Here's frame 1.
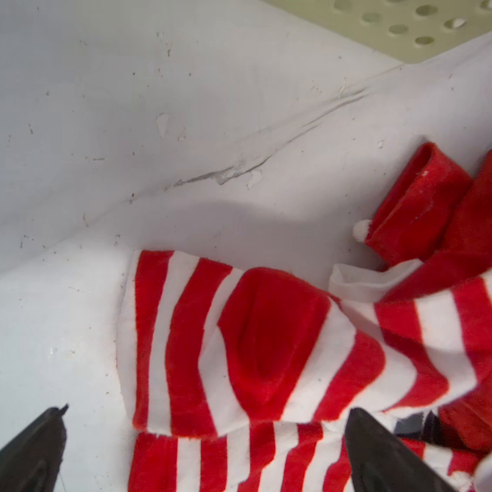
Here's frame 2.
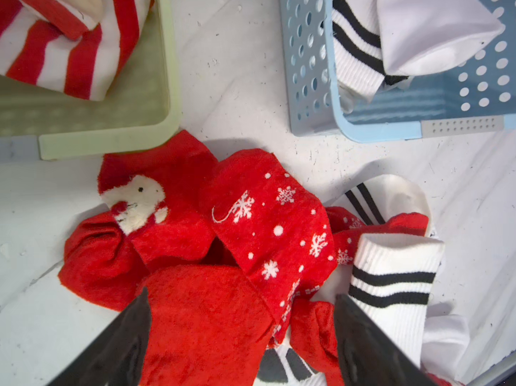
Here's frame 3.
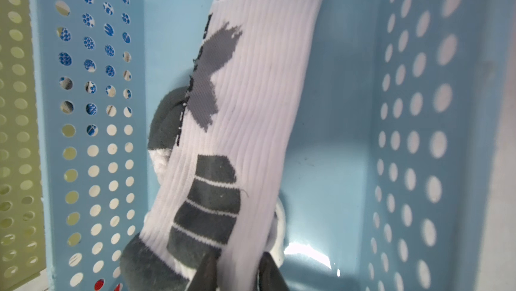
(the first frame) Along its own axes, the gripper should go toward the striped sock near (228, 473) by 11 mm to the right and 97 mm down.
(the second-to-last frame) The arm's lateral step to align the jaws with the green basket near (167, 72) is 40 mm to the left.
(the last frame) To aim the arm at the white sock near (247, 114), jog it 6 mm to the right and 52 mm up.
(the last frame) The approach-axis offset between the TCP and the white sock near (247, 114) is 52 mm.
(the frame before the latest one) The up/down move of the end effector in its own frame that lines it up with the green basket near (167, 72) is 75 mm up.
